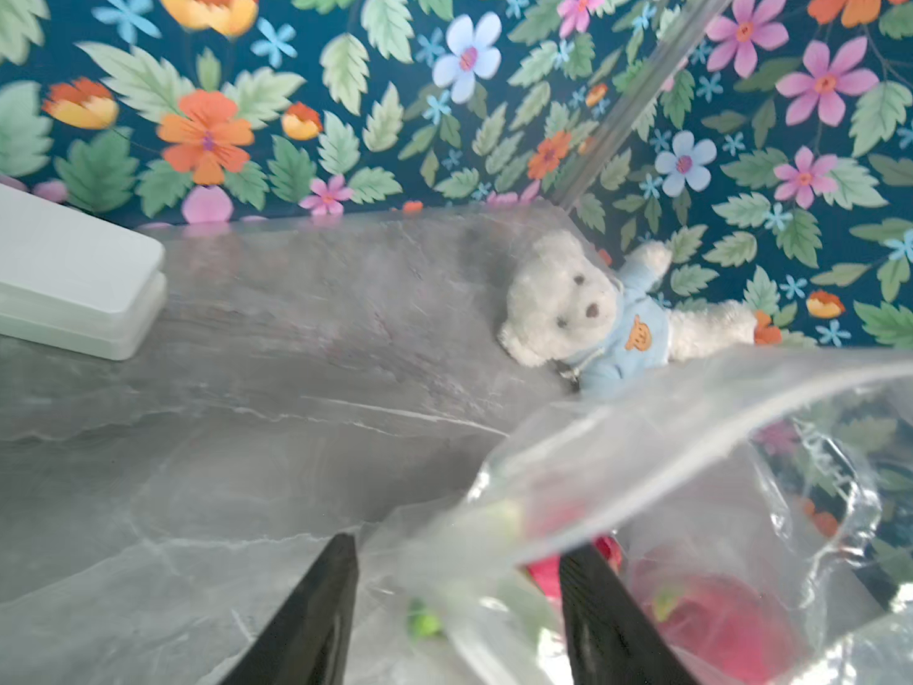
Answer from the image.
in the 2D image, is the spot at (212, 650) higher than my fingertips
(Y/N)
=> N.
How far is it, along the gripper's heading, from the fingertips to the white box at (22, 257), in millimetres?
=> Roughly 177 millimetres.
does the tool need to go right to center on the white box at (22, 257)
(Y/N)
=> N.
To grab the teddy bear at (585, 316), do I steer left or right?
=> From what I can see, right.
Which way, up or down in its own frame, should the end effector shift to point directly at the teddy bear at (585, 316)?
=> The gripper should go down.
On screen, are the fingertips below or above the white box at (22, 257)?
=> The fingertips appear below the white box at (22, 257) in the shot.
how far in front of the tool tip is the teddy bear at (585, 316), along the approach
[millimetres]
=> Close to 323 millimetres.
